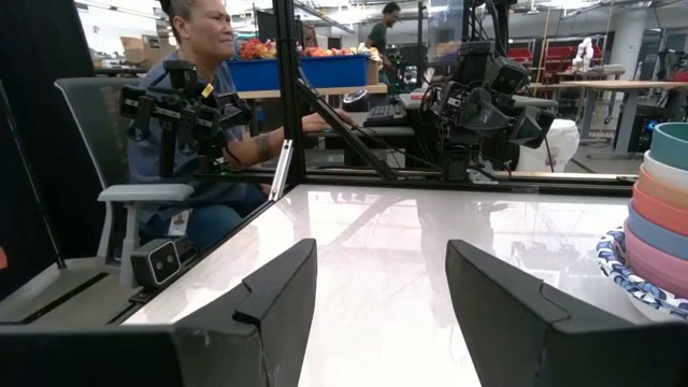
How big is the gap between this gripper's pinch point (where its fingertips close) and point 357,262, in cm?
38.4

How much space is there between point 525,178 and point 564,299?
0.80 meters

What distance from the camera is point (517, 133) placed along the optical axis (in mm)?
565

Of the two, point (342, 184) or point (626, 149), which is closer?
point (342, 184)

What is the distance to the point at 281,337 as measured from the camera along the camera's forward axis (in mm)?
69

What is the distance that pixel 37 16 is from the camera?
1.34 metres

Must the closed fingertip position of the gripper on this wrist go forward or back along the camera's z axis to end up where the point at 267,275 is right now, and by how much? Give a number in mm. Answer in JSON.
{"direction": "back", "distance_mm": 32}

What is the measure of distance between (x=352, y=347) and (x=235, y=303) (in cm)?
29.8

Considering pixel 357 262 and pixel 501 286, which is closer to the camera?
pixel 501 286

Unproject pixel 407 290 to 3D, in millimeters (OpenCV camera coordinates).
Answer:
(70, 116, 417)

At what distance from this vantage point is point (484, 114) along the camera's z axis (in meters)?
0.55

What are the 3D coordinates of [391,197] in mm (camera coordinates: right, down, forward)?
(88, 4, 728)

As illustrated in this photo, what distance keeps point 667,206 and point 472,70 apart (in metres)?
0.38

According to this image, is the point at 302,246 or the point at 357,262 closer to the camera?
the point at 302,246

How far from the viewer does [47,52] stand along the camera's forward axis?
139.1 centimetres

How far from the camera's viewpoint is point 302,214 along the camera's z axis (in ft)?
2.15

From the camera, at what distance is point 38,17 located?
134.1 cm

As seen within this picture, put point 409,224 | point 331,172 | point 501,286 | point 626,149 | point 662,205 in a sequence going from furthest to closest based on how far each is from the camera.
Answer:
point 626,149 → point 331,172 → point 409,224 → point 662,205 → point 501,286

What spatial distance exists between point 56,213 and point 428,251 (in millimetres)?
1757

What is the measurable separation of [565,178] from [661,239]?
0.50 metres

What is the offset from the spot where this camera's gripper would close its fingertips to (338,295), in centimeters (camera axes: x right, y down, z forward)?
(-2.5, 10.2, 30.6)

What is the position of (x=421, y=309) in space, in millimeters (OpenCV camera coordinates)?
(80, 127, 384)

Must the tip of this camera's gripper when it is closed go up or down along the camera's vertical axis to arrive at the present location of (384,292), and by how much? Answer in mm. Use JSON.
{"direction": "down", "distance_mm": 99}

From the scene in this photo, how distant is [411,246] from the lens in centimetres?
52.3

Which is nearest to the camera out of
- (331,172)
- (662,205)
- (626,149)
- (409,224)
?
(662,205)

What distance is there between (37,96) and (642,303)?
1967 mm

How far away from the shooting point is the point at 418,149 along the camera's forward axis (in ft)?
3.52
